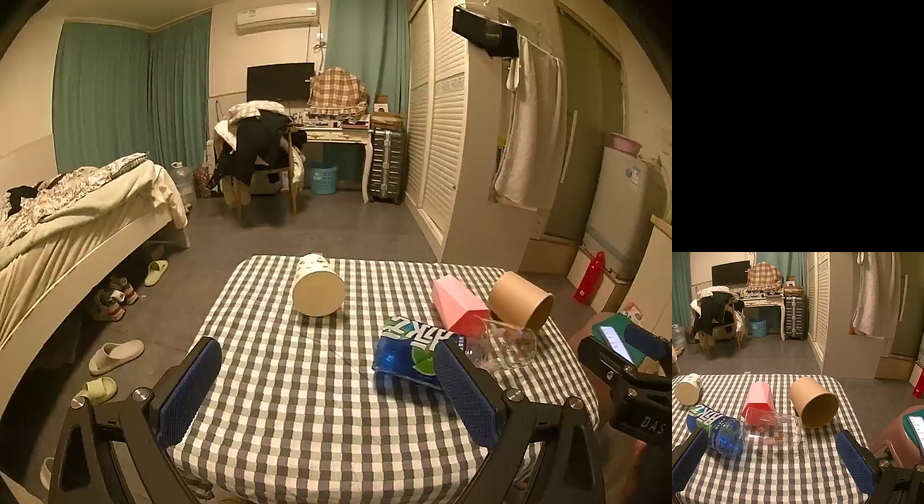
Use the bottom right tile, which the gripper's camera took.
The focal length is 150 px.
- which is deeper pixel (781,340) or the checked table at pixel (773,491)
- Pixel (781,340), by depth.
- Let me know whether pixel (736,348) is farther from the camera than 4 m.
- no
